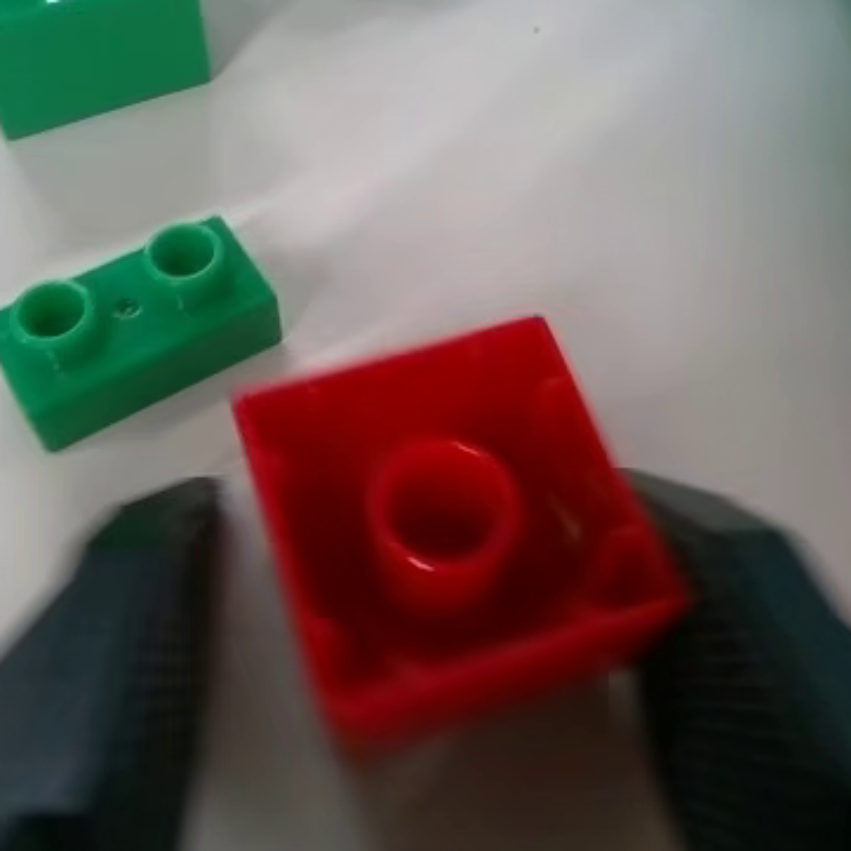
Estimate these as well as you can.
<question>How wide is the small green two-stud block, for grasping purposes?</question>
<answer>1.7 cm</answer>
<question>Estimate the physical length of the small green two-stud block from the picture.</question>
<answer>3.1 cm</answer>
